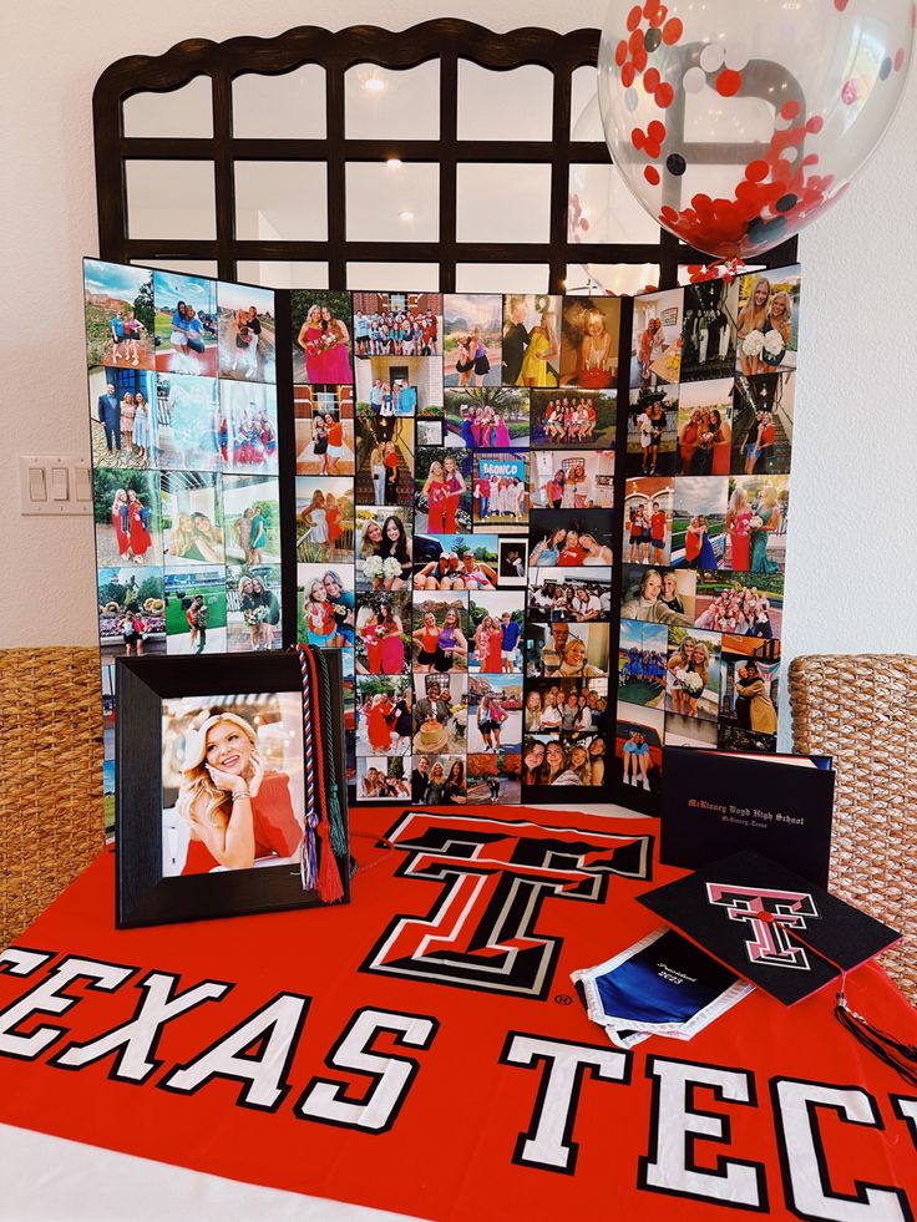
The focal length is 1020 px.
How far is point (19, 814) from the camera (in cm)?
167.8
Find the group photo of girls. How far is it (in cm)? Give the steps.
Location: (768, 322)
Opposite edges: (761, 373), (774, 270)
Apparent size = sqrt((774 - 761)**2 + (373 - 270)**2) = 104 px
Physical size ~ 16.0 cm
Distance = focal length * physical size / apparent size = 1020 * 16.0 / 104 = 156.9 cm
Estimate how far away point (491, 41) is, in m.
1.643
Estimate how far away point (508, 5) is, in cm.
167.1
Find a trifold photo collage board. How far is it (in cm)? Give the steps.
Location: (459, 515)
Opposite edges: (95, 440), (778, 579)
Apparent size = sqrt((778 - 95)**2 + (579 - 440)**2) = 697 px
Physical size ~ 117.3 cm
Distance = focal length * physical size / apparent size = 1020 * 117.3 / 697 = 171.7 cm
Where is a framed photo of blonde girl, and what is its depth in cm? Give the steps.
Location: (218, 786)
Opposite edges: (193, 918), (241, 657)
Apparent size = sqrt((241 - 193)**2 + (918 - 657)**2) = 265 px
Physical size ~ 34.5 cm
Distance = focal length * physical size / apparent size = 1020 * 34.5 / 265 = 132.8 cm
